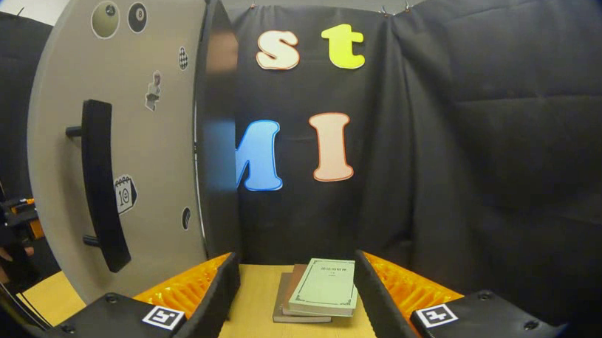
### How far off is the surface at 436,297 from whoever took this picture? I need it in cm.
8.0 cm

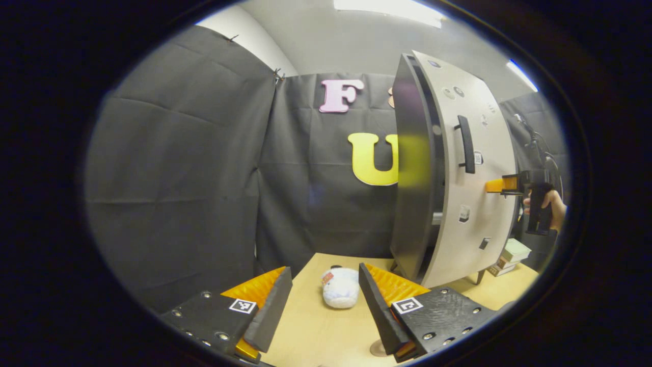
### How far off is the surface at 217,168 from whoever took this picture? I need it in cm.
65.2 cm

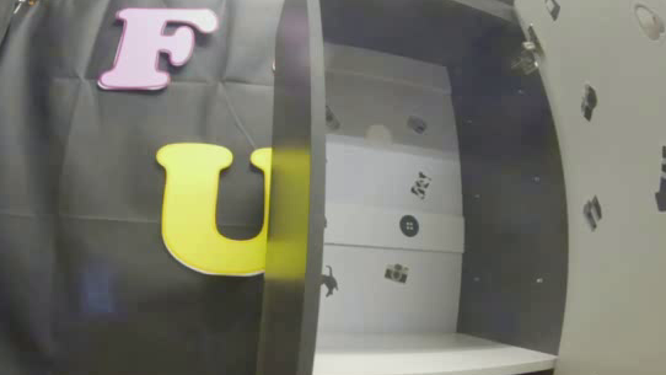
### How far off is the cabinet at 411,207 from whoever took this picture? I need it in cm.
75.8 cm

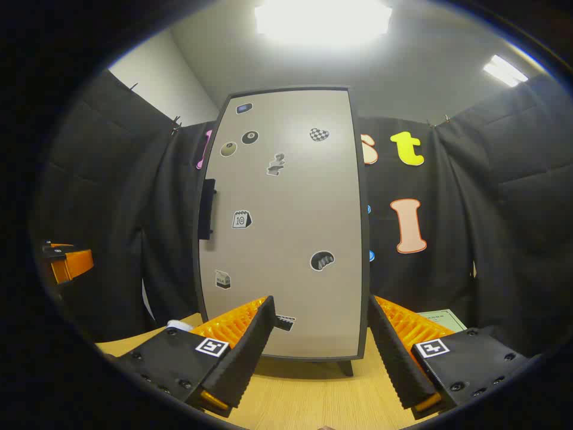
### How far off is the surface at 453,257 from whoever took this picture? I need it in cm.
55.9 cm

